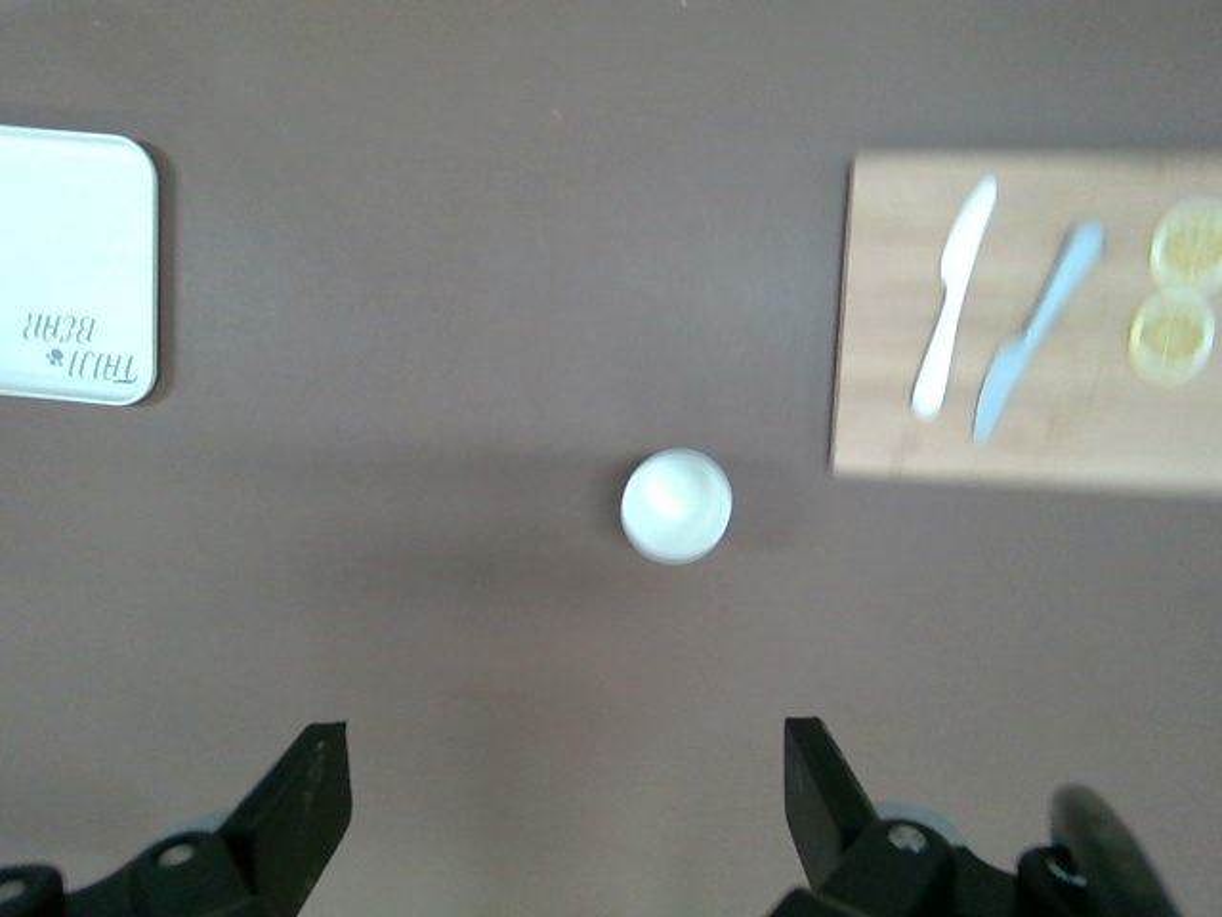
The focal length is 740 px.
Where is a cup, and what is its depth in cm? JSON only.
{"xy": [678, 503], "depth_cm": 56.0}
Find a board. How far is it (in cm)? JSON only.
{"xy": [1030, 314], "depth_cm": 55.5}
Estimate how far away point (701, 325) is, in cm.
58.7
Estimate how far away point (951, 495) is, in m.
0.588
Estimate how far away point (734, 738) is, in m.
0.631
